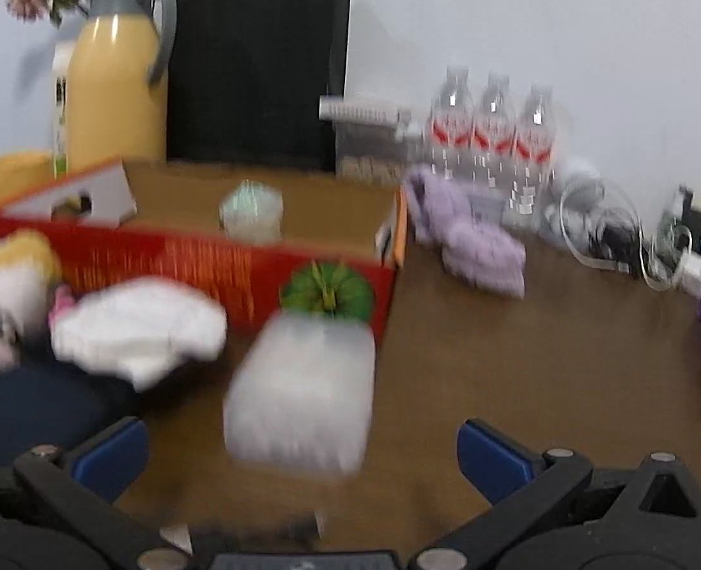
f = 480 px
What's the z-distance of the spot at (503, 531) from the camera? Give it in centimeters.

6.3 cm

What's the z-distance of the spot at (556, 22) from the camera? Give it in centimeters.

58.9 cm

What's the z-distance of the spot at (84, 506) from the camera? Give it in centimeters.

6.2 cm

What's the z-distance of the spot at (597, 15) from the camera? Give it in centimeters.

56.8 cm

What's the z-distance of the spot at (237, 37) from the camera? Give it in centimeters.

58.9 cm

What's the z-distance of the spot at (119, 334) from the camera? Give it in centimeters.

20.2 cm

